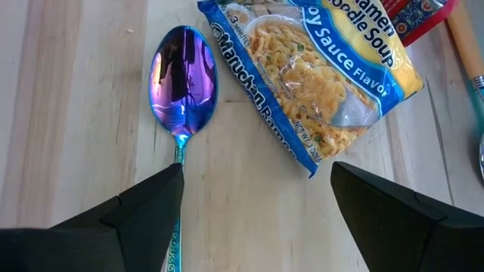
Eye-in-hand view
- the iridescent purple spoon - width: 42 millimeters.
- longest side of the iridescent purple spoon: 84 millimeters.
